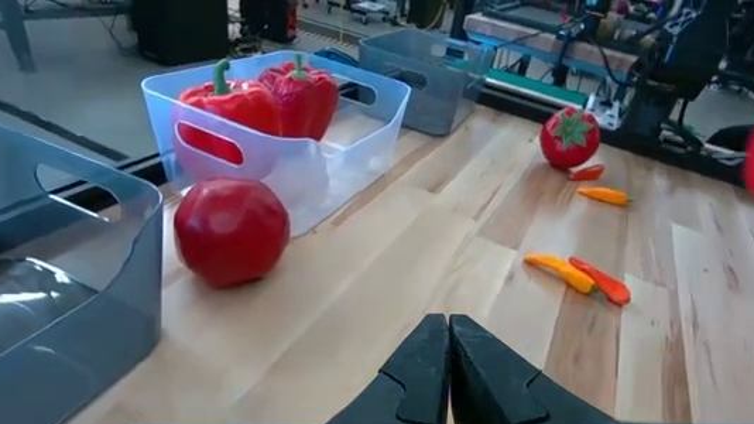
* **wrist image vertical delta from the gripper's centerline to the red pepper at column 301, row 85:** Up: 61mm
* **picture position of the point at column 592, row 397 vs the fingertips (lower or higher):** Lower
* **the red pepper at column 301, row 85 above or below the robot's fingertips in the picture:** Above
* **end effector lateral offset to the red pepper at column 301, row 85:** Left: 104mm
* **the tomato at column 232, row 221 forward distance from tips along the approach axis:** 148mm
